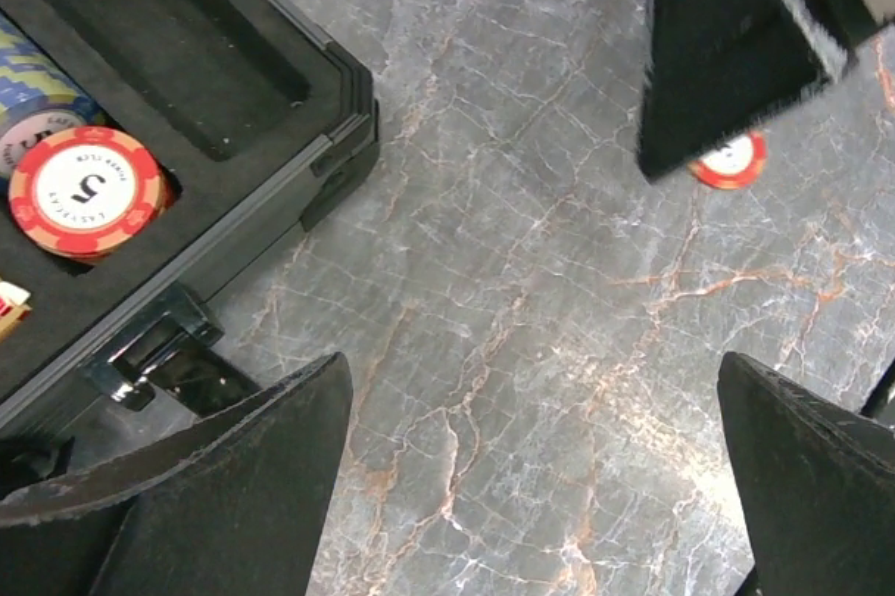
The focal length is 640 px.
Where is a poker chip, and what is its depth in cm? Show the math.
Pixel: (89, 187)
Edges: (25, 233), (144, 147)
Size in pixels = √((144 − 25)² + (233 − 147)²) = 147 px
Physical size ≈ 4.0 cm
Distance from the camera = focal length × physical size / size in pixels = 640 × 4.0 / 147 = 17.4 cm
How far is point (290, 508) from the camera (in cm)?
11.2
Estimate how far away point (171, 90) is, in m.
0.221
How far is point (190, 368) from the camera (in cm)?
19.4
